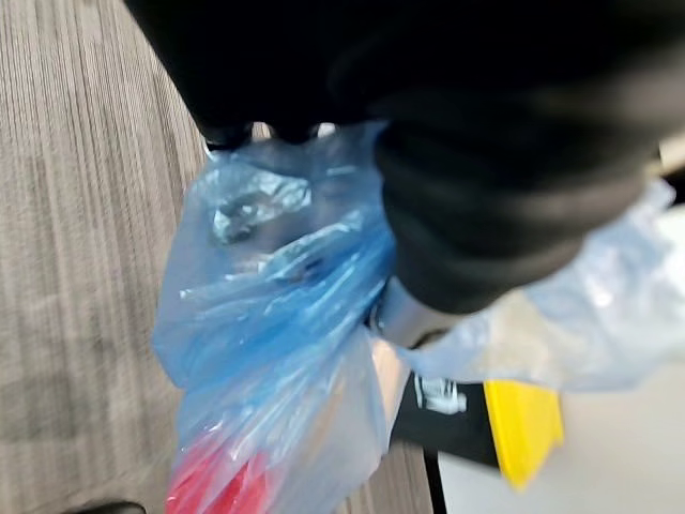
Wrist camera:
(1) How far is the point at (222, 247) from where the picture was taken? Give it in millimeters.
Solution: 116 mm.
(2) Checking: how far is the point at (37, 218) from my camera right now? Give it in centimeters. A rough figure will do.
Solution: 49 cm.
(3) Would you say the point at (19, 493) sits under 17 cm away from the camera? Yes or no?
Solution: No.
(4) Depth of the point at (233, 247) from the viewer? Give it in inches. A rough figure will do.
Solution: 5 in.
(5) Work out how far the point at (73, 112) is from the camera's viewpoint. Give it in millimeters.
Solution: 552 mm.
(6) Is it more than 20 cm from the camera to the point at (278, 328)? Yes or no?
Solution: No.
